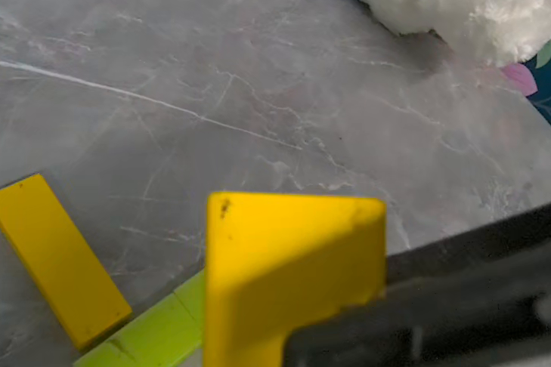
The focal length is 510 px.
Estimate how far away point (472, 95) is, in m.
0.486
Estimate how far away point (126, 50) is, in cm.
35.7
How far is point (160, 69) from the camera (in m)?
0.361
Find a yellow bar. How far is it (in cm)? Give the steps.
Position in the image: (56, 254)
Endpoints: (9, 186), (106, 331)
Size in pixels = √((106 - 9)² + (331 - 186)²) = 174 px
Actual size ≈ 9.0 cm
Distance = focal length × actual size / size in pixels = 510 × 9.0 / 174 = 26.4 cm
